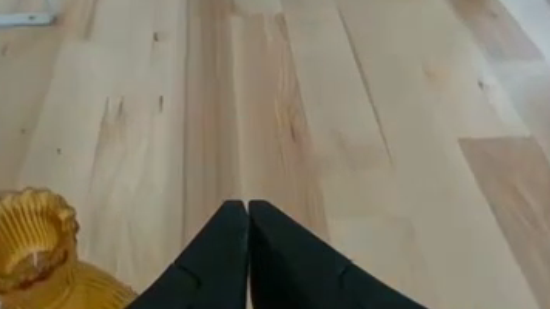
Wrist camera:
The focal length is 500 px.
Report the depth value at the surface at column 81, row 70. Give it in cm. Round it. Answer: About 36 centimetres.
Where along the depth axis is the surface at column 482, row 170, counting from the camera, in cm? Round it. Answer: About 32 centimetres.
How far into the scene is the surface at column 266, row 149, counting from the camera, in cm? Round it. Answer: About 32 centimetres.
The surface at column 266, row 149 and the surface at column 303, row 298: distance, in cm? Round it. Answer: About 25 centimetres.
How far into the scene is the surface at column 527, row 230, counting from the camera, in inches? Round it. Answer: About 11 inches.
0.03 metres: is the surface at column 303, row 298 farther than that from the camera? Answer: Yes.
